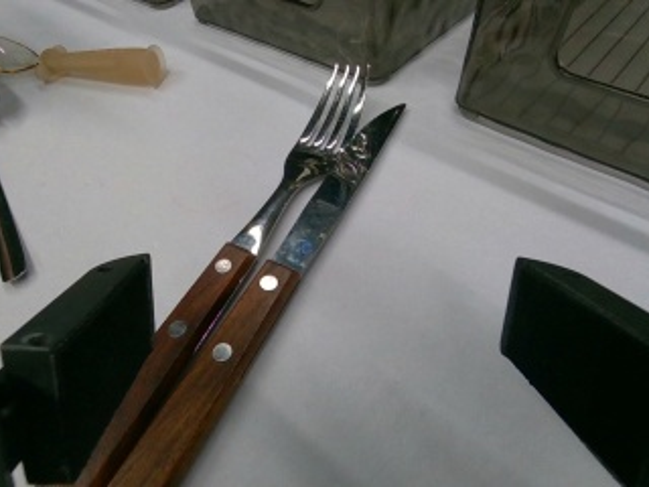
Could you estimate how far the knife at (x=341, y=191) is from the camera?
about 17.5 cm
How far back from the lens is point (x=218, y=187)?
about 18.6 cm
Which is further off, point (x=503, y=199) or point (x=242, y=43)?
point (x=242, y=43)
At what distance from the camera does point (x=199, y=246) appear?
about 16.6 cm
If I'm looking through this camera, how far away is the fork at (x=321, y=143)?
about 19.3 cm
